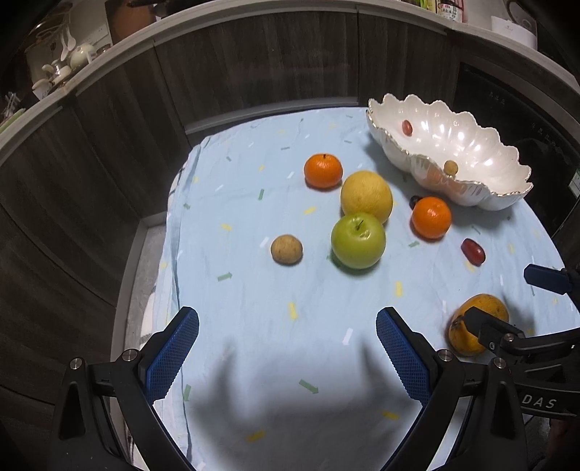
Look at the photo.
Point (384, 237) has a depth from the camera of 17.5 cm.
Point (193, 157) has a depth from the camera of 33.4 cm.
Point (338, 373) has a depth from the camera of 14.5 cm.
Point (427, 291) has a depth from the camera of 17.4 cm.
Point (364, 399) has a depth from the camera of 13.0 cm.
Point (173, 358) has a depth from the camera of 7.5 cm.
